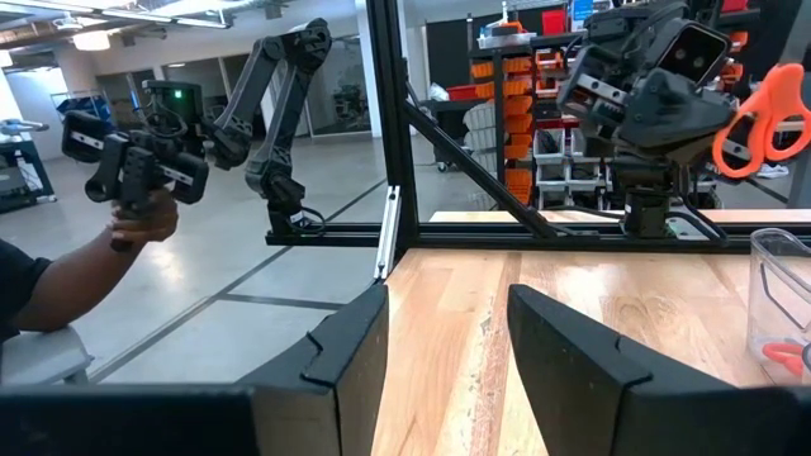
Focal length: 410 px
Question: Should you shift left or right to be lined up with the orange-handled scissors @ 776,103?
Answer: right

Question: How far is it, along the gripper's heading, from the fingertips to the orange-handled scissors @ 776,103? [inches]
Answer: roughly 7.1 in

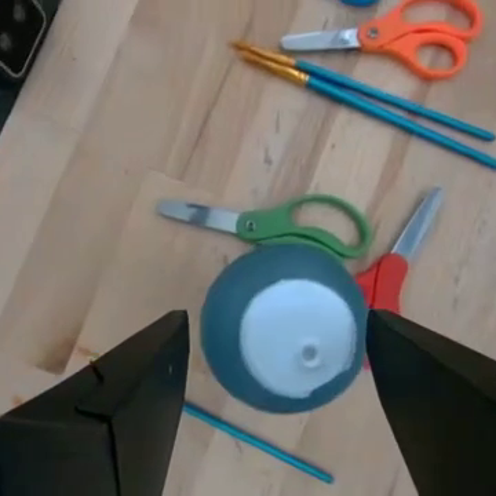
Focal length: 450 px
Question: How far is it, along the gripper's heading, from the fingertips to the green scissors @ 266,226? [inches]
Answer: roughly 5.8 in

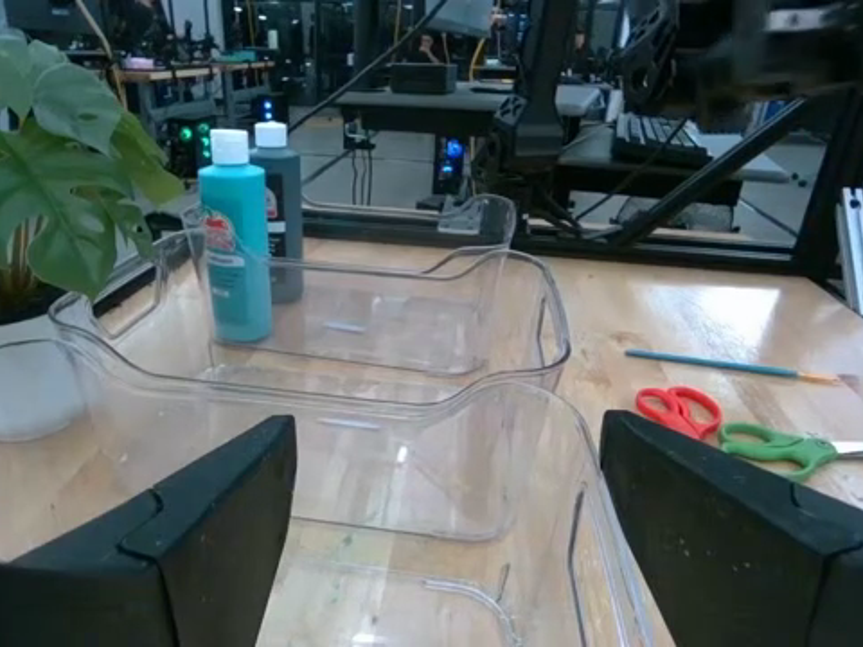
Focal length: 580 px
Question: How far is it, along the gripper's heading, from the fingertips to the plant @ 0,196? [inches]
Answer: roughly 6.2 in

